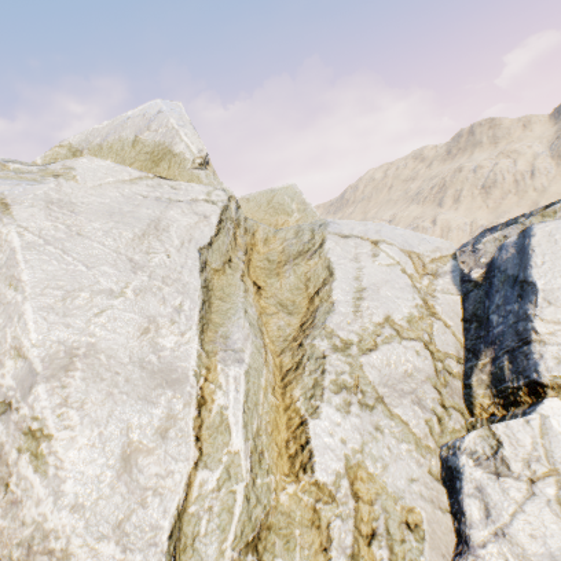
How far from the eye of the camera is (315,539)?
568cm

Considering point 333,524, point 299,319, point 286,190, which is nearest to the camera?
point 333,524

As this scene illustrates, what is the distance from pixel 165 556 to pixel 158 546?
105 mm

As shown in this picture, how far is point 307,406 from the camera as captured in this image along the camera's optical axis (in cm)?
670

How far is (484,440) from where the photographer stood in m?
6.39

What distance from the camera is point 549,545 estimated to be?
5.44 meters

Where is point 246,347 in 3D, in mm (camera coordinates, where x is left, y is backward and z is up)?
(550, -6886, -978)

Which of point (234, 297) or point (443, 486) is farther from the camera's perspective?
point (234, 297)

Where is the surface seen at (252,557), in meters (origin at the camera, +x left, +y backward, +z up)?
(0.36, -5.31, -3.02)

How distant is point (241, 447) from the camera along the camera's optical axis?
18.4 feet

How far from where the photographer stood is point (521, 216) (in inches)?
428

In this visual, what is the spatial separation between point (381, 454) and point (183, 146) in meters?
7.31

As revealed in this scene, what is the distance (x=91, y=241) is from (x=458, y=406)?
6498mm

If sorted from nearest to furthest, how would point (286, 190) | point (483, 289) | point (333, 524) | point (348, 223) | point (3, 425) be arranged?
point (3, 425) → point (333, 524) → point (483, 289) → point (348, 223) → point (286, 190)

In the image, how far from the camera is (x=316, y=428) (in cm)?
641

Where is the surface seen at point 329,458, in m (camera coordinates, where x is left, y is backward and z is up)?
(-0.58, -6.17, -2.26)

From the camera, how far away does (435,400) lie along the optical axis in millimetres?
7675

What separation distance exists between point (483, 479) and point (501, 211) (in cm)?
7792

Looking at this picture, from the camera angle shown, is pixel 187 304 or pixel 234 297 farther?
pixel 234 297

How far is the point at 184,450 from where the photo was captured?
5.20 m

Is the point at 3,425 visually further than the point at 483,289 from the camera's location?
No

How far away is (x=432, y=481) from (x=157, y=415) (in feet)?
12.7

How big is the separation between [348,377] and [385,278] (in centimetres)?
268
